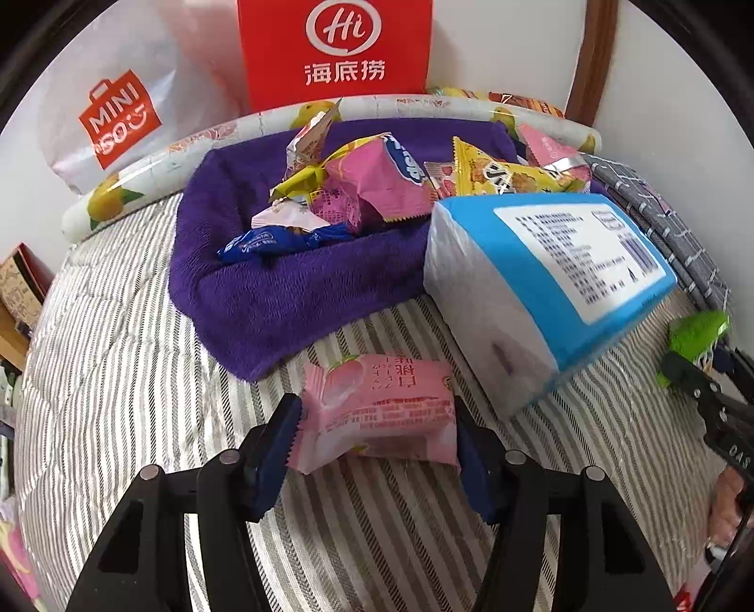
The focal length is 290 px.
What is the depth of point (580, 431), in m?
0.113
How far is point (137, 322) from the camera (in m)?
0.149
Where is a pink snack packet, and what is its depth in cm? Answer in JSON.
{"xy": [372, 404], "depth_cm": 9.7}
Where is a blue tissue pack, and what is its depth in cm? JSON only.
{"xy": [535, 281], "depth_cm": 9.0}
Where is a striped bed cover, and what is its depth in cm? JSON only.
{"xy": [420, 540], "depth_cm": 9.0}
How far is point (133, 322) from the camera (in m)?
0.148
